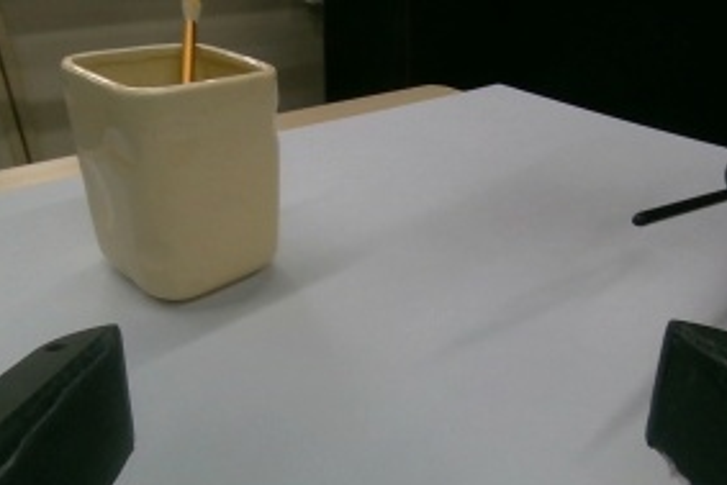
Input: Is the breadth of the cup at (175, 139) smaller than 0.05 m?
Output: No
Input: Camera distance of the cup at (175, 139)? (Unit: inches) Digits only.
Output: 9.4
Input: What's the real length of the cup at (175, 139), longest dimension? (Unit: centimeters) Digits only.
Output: 13.6
